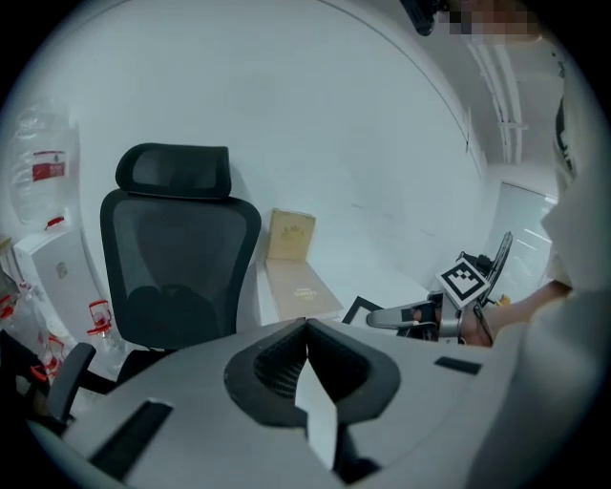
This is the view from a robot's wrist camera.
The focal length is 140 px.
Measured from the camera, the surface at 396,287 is 63 cm away.
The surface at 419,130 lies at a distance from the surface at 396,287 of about 97 cm.
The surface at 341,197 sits 61 cm from the camera.
